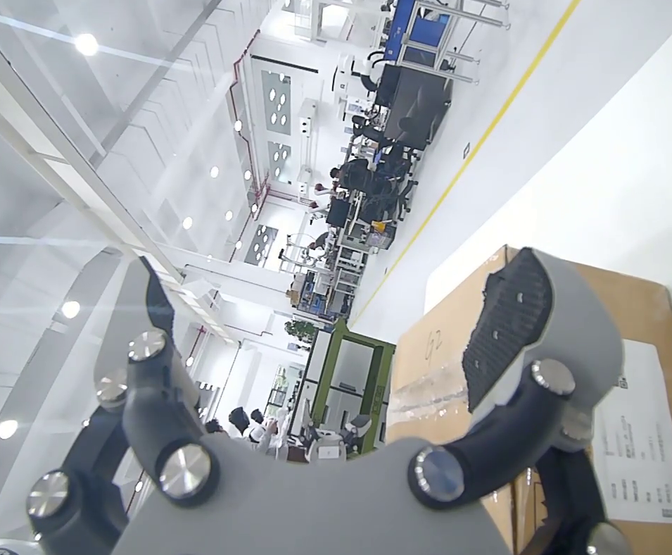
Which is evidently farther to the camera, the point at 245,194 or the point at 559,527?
the point at 245,194

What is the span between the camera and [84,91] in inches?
129.65

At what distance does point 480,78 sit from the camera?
125.88 inches

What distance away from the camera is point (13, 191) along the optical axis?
124.98 inches

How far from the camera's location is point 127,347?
0.279ft

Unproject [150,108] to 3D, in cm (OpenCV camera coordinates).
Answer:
(-243.4, -217.4, 405.5)

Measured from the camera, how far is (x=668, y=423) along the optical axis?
258 mm

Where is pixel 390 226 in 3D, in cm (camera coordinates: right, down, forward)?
(82.3, -79.7, 533.0)

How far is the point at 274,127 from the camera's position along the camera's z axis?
6036mm

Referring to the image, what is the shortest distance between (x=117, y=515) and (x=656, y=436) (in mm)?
353

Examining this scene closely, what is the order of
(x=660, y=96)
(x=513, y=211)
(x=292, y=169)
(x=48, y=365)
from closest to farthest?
(x=660, y=96) < (x=513, y=211) < (x=48, y=365) < (x=292, y=169)

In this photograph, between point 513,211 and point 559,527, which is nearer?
point 559,527

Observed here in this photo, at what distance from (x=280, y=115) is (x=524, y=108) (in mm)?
4805

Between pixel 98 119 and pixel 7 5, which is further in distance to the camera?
pixel 98 119

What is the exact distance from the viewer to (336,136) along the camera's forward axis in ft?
19.155

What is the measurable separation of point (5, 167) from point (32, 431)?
10.383ft

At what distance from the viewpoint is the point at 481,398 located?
0.080m

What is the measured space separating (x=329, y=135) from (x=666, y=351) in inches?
243.16

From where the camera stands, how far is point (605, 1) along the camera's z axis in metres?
1.449

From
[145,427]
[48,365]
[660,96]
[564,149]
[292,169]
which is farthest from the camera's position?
[292,169]

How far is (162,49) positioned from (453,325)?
532.0 cm

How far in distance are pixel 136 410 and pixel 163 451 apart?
1.1 cm

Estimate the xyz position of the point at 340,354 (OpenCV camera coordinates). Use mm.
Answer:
(11, 477, 2129)
